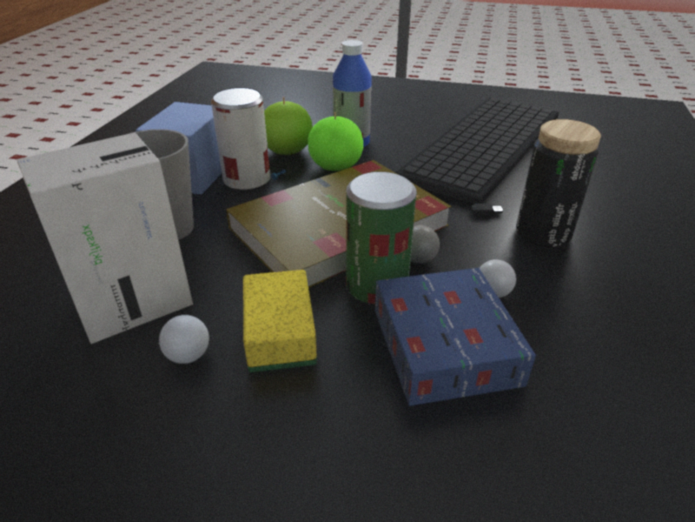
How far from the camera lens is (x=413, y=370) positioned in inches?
16.83

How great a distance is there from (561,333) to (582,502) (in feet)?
0.572

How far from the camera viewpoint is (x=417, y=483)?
394 mm

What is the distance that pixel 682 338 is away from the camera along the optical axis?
0.512 meters

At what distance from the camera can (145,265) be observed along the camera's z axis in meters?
0.496

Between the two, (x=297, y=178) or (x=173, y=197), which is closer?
(x=173, y=197)

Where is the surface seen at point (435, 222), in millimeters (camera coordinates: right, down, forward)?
(108, -47, 652)

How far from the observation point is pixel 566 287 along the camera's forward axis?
1.881ft

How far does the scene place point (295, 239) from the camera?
0.595m

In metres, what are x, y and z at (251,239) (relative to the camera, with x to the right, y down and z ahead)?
(-0.111, -0.025, 0.617)

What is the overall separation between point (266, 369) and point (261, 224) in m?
0.201

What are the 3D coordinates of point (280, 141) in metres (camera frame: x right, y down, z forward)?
(-0.099, -0.175, 0.784)

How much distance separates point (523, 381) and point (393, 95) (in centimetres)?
71.8

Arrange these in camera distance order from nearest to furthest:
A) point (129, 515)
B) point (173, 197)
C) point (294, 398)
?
point (129, 515) < point (294, 398) < point (173, 197)

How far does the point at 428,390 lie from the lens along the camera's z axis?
44.1cm

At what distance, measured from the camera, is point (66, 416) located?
1.445 feet

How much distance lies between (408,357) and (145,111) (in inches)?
29.82

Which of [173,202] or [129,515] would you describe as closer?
[129,515]

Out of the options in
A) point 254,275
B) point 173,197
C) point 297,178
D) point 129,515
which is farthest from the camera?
point 297,178

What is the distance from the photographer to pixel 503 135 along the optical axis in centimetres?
84.7

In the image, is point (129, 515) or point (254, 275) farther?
point (254, 275)

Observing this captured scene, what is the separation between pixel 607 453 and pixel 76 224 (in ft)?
1.513

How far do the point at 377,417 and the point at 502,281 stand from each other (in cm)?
19.4
